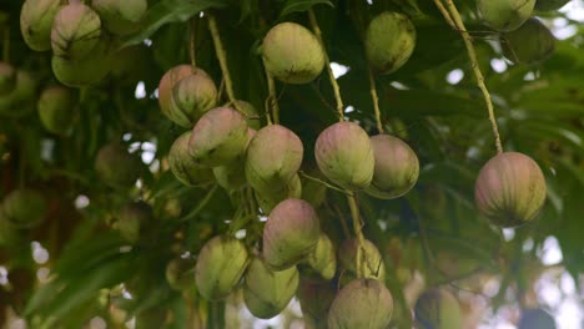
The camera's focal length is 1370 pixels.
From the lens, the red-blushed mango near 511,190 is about 1.6 m away.
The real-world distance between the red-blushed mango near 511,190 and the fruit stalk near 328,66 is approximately 0.3 m.
